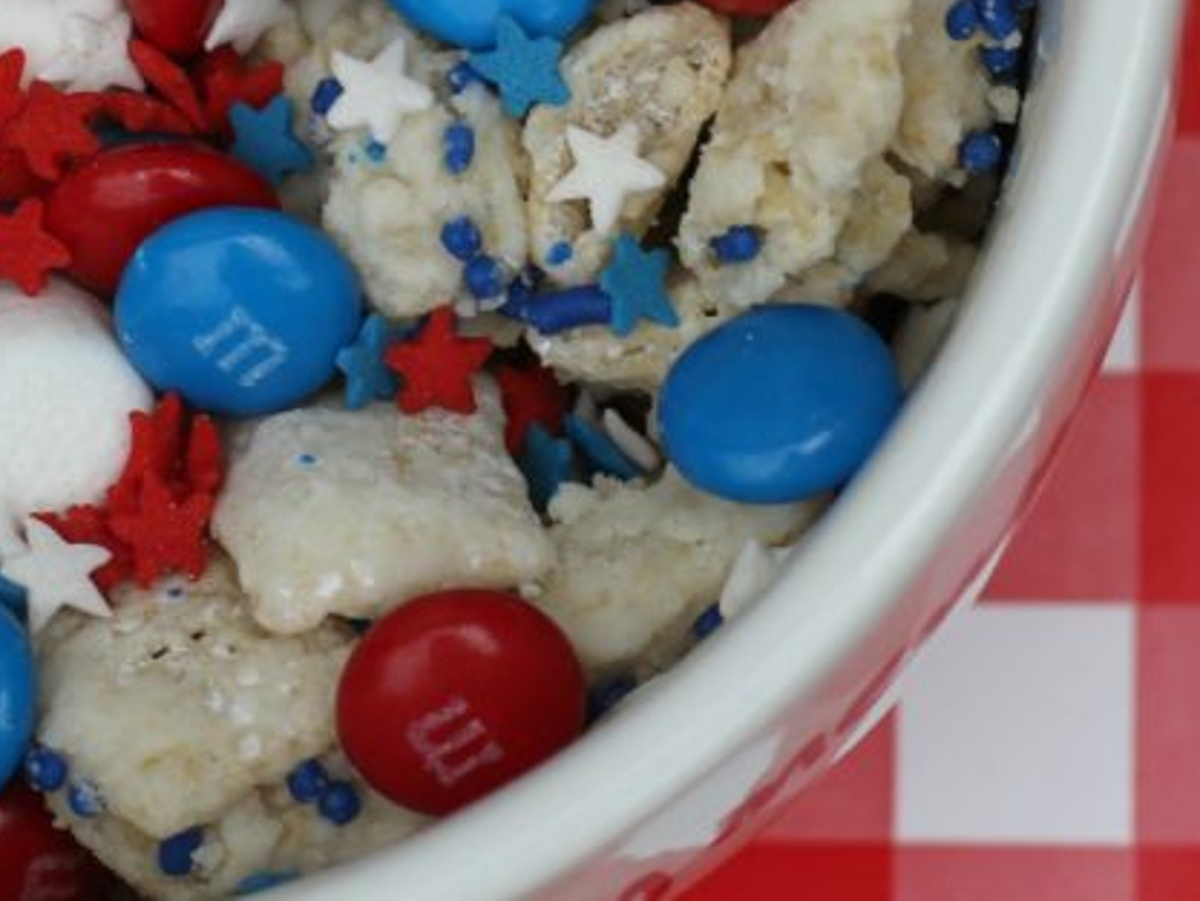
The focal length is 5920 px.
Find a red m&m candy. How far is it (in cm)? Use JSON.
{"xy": [458, 698], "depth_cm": 31.5}
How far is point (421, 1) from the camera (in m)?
0.328
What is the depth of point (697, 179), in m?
0.324
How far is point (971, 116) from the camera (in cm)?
32.5
